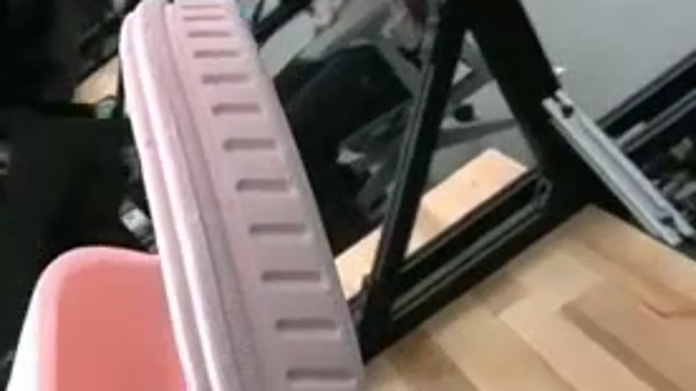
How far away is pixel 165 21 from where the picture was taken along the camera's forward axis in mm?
117

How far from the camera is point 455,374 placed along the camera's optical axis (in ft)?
2.247

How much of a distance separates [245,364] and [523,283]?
67.1 cm

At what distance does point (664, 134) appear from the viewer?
0.785 m

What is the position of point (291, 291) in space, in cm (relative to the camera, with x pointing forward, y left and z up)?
(9.1, 0.6, -1.1)

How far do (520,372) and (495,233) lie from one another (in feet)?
0.557

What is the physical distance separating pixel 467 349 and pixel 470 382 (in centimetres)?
3.9

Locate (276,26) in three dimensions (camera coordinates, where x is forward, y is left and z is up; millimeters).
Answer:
(1892, 168, 375)

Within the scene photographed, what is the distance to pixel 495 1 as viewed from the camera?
677mm

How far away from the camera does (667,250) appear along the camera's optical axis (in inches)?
26.81

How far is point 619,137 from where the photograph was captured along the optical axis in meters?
0.808

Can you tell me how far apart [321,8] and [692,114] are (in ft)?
4.601

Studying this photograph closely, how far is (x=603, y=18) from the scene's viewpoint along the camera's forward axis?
10.213 feet

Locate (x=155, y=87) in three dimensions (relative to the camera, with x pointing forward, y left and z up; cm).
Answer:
(10.8, 2.6, 1.4)

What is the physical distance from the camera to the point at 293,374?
3.39 inches

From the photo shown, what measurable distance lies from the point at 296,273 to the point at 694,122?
76.2 cm

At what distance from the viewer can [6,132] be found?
9.15 inches
